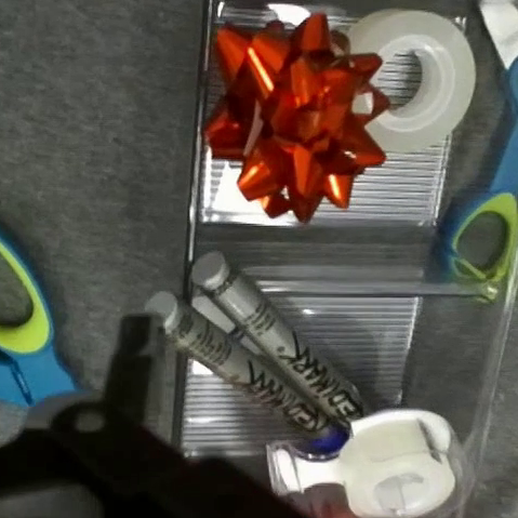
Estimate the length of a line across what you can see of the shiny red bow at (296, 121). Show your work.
Actual span ≈ 6.2 cm
Edge pixels: (283, 30), (310, 218)
Span in the image = √((310 − 283)² + (218 − 30)²) = 190 px
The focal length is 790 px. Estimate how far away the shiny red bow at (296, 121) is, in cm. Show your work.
Distance from the camera = focal length × actual span / span in the image = 790 × 6.2 / 190 = 25.8 cm
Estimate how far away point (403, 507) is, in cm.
32.7
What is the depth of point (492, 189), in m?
0.340
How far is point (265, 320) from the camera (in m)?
0.281
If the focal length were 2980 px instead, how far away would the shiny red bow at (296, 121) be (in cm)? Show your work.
Distance from the camera = focal length × actual span / span in the image = 2980 × 6.2 / 190 = 97.2 cm
